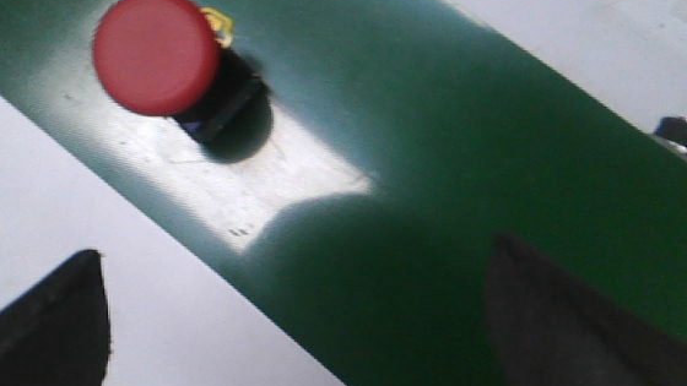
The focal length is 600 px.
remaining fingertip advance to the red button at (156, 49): 0.063 metres.
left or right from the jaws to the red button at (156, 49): Left.
